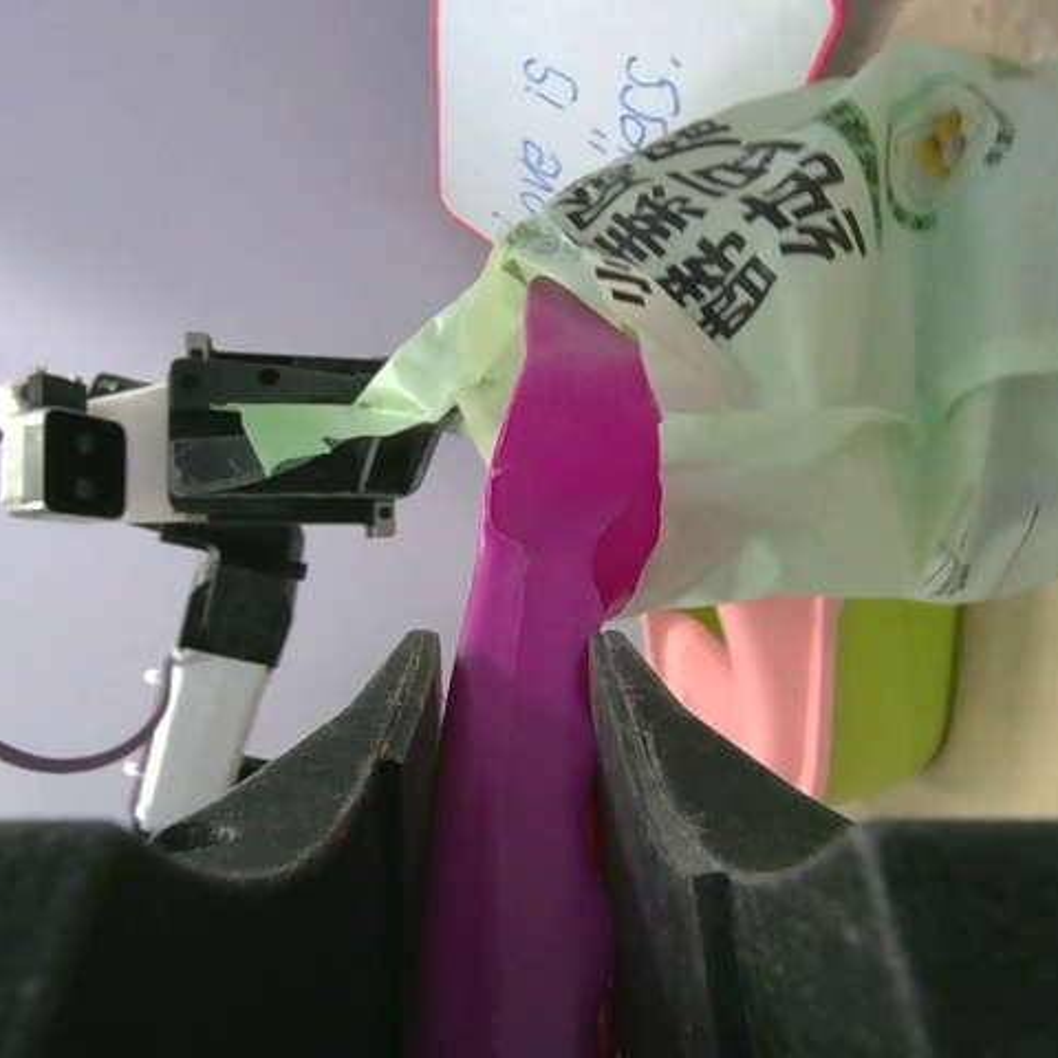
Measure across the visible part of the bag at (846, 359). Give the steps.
Actual size ≈ 12.3 cm
Opposite edges: (837, 82), (854, 595)
Size in pixels = sqrt((854 - 837)^2 + (595 - 82)^2) = 513 px
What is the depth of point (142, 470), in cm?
39.1
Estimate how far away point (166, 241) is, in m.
0.931
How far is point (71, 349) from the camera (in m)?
0.937
